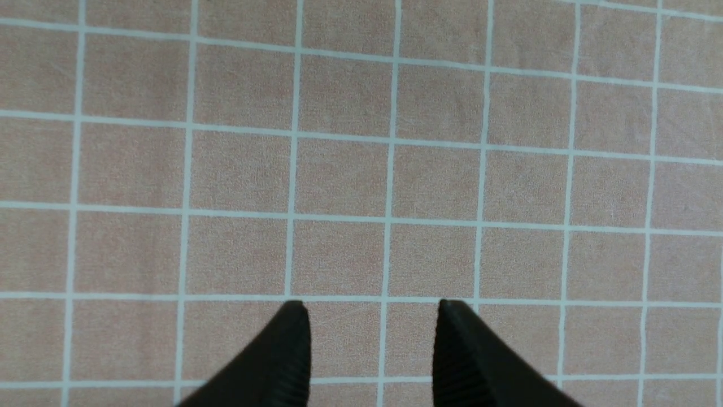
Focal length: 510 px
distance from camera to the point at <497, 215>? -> 10.3 inches.
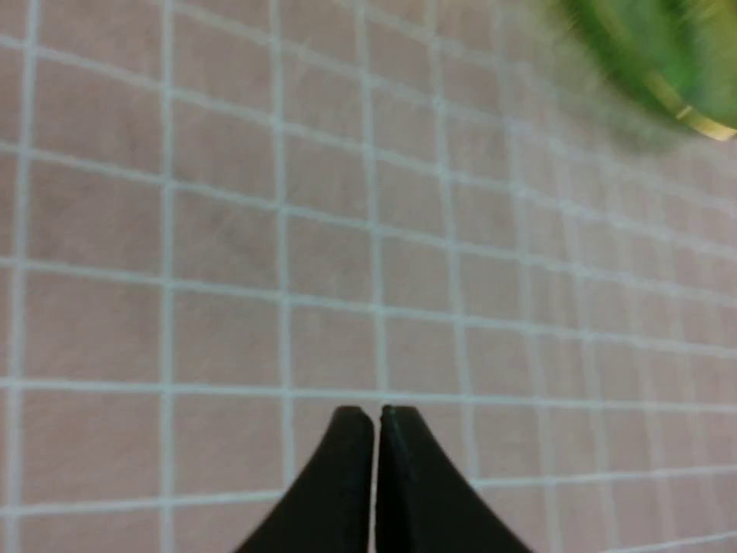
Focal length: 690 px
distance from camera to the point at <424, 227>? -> 13.1 inches.
